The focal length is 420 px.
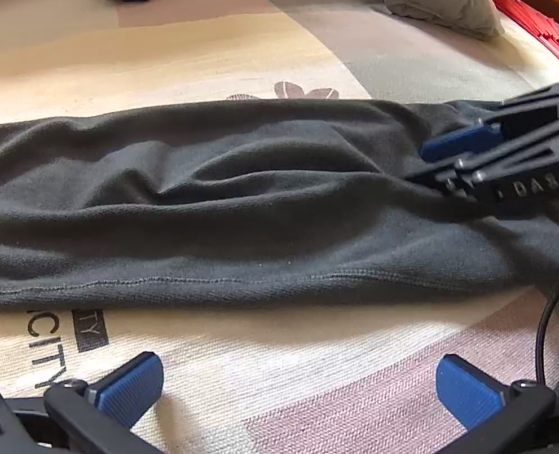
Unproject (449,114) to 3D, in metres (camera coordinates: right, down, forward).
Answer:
(0.125, -0.086, 0.288)

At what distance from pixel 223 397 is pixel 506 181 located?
147 millimetres

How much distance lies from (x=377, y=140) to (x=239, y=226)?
11.5cm

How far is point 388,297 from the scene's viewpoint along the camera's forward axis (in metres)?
0.18

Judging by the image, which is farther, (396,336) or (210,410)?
(396,336)

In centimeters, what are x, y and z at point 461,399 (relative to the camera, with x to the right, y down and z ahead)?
(5.6, 5.3, 11.3)

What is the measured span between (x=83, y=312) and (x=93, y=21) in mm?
333

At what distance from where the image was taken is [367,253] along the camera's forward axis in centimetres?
19.5

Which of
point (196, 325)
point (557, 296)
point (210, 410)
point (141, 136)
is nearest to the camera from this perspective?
point (210, 410)

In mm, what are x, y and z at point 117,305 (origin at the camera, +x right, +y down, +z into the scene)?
(-68, 32, 165)

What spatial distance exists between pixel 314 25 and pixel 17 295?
36.4cm

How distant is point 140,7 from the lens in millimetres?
394

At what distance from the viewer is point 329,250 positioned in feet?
0.65

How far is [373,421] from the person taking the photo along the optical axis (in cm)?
14.7

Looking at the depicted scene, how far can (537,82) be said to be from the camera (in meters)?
0.41

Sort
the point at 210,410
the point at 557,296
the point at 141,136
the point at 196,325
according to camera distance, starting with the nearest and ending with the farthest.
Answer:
1. the point at 210,410
2. the point at 196,325
3. the point at 557,296
4. the point at 141,136

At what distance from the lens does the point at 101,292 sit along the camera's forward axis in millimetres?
164

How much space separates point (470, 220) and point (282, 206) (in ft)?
0.34

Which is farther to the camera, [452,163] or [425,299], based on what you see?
[452,163]

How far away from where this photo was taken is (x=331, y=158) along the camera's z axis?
0.765 ft

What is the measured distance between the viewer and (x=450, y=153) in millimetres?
229

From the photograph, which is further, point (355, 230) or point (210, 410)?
point (355, 230)

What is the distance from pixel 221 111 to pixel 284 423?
0.18 m
